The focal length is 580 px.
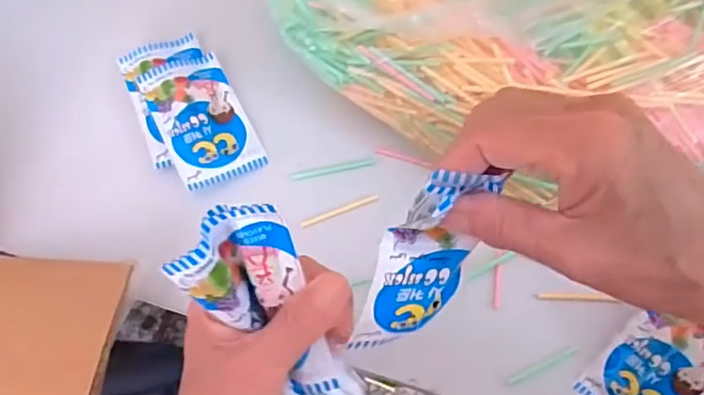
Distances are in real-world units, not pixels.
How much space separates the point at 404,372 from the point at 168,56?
30.5cm

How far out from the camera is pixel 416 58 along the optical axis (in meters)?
0.40

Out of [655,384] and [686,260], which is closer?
[686,260]

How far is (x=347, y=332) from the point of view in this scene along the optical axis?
0.26 m

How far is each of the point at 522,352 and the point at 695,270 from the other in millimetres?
226

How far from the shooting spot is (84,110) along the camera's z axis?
3.326 ft

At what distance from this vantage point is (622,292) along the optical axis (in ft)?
0.69

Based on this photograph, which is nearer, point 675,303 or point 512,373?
point 675,303

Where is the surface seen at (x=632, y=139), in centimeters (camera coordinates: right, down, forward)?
(9.5, -1.9, 19.6)

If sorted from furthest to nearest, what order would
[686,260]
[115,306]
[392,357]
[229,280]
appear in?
1. [392,357]
2. [115,306]
3. [229,280]
4. [686,260]

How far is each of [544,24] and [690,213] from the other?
9.71 inches

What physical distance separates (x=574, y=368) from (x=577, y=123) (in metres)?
0.26

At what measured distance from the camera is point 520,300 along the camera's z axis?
411 millimetres

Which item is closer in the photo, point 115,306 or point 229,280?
point 229,280

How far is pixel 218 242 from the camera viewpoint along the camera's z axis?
24.5 cm

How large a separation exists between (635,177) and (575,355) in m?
0.24

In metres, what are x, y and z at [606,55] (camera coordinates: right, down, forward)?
(0.176, -0.098, 0.402)

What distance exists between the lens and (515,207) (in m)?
0.23

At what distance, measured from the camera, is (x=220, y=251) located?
0.823 ft

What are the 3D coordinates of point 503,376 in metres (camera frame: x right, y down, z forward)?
(0.105, 0.125, 0.404)

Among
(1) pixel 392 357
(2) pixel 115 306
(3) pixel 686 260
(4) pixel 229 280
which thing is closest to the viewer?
(3) pixel 686 260

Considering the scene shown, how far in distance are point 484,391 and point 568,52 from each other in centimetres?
24.4

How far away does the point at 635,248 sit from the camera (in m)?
0.20
